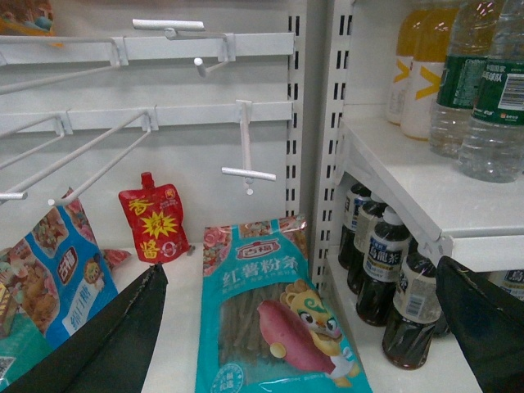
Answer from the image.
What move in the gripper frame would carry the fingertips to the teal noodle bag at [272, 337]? Left: 0.2 cm, down: 28.0 cm and forward: 19.2 cm
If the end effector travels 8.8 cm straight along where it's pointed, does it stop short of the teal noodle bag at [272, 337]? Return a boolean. True
